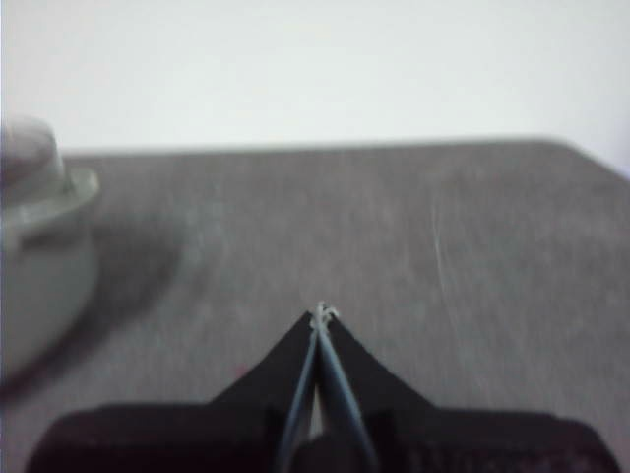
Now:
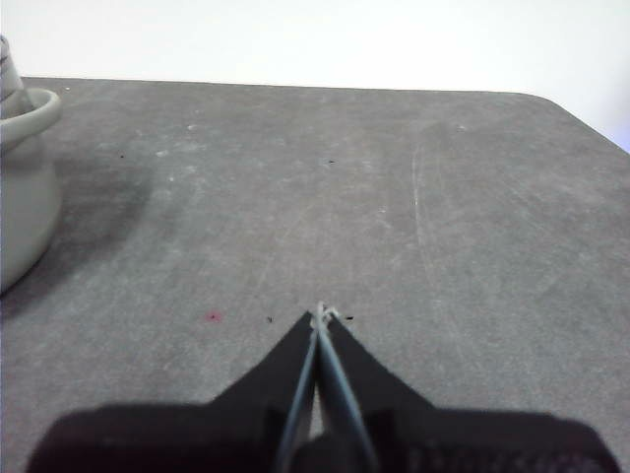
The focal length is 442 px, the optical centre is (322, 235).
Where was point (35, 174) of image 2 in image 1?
[77, 244]
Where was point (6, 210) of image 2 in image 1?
[50, 278]
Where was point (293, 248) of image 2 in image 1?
[318, 301]
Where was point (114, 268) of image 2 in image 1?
[148, 328]
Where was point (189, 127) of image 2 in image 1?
[217, 191]
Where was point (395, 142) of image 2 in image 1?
[413, 193]
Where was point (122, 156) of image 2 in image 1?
[155, 222]
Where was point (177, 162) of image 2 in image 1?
[206, 224]
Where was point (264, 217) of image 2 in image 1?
[288, 272]
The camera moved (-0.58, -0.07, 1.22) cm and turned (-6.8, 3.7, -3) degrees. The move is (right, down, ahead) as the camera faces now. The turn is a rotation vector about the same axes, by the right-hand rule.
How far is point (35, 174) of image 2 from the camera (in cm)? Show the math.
Match in image 1: (77, 244)
Lens distortion: small
Corrected for the turn = (77, 244) rotated by (6.8, -3.7, 3) degrees = (38, 176)
Shift in x = 38 - 35 = 3 px, too small to triangulate
Depth ≈ 28.2 cm
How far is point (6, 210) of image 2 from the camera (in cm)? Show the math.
Match in image 1: (50, 278)
Lens distortion: small
Corrected for the turn = (50, 278) rotated by (6.8, -3.7, 3) degrees = (9, 211)
Shift in x = 9 - 6 = 3 px, too small to triangulate
Depth ≈ 26.1 cm
